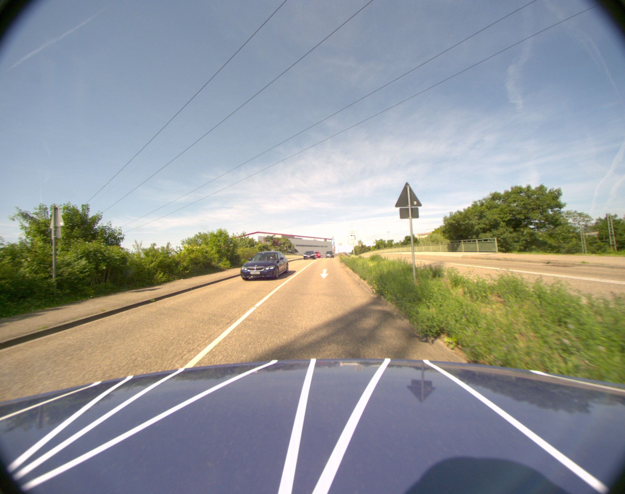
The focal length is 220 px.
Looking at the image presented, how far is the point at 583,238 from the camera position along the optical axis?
46.4 meters

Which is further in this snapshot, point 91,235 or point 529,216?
point 529,216

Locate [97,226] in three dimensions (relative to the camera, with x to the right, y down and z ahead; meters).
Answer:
(-17.07, -1.78, 17.35)

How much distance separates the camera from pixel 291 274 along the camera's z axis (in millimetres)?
14095

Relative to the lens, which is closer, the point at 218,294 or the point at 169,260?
the point at 218,294

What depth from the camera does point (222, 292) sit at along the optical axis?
8709 mm

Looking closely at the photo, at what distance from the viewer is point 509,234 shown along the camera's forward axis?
18354 millimetres

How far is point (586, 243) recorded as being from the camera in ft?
161

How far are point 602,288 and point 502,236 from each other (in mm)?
16395

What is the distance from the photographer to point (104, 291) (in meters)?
8.21

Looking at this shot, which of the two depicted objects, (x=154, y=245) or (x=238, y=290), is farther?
(x=154, y=245)

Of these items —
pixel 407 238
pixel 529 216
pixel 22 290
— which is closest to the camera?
pixel 22 290

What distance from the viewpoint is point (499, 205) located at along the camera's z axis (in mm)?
20985

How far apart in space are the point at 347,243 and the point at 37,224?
22.8 m

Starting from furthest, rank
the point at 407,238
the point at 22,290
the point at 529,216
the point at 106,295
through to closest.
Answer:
the point at 407,238
the point at 529,216
the point at 106,295
the point at 22,290

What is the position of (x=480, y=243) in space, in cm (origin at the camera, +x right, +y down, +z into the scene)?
(1680, -61, 2214)

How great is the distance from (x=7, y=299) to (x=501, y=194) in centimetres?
3102

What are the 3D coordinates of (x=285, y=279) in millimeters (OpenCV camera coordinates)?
(-1502, 1624, 11848)

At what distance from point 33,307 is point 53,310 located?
38 centimetres

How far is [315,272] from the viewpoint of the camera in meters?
14.4

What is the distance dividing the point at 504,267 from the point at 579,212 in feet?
231

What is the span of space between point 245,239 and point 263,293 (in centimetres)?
3087

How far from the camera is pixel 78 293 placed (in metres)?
7.31
